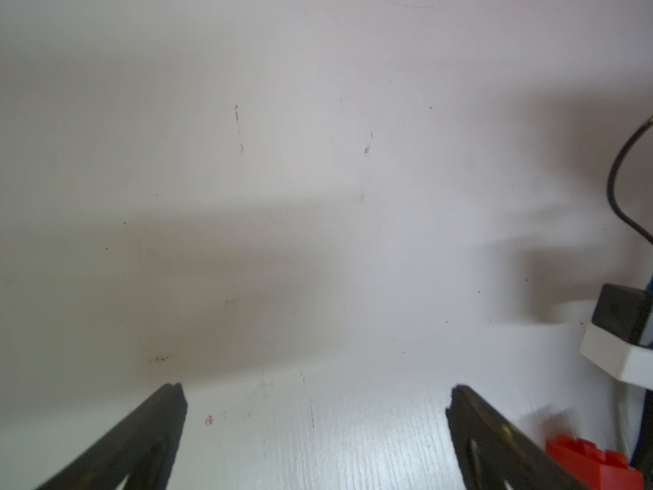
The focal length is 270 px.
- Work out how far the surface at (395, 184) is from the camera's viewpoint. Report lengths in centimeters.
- 20.6 cm, roughly.
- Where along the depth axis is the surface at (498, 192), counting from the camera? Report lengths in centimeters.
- Approximately 22.6 cm.
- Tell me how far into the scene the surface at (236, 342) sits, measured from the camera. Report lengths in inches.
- I'd estimate 6.3 in.
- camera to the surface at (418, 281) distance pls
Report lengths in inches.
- Roughly 7.6 in from the viewpoint.
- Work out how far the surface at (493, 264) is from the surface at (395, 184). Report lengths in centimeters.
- roughly 9.3 cm
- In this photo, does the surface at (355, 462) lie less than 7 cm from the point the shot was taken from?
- No
